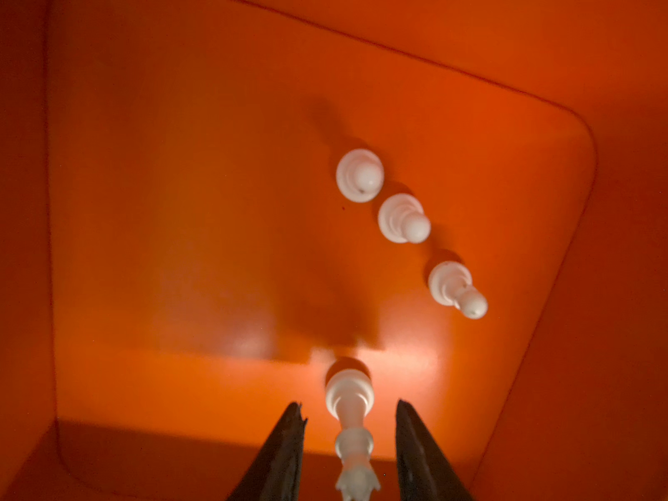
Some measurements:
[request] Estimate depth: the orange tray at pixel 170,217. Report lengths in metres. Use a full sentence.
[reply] From the lens, the orange tray at pixel 170,217 is about 0.100 metres away.
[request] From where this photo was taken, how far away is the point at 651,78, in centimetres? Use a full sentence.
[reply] The z-distance from the camera to the point at 651,78 is 6.2 centimetres.
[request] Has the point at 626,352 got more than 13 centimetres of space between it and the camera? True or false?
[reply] false
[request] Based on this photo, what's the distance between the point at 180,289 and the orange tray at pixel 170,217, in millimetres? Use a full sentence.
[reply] The Euclidean distance from the point at 180,289 to the orange tray at pixel 170,217 measures 24 millimetres.
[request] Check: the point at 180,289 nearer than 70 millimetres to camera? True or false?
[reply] false
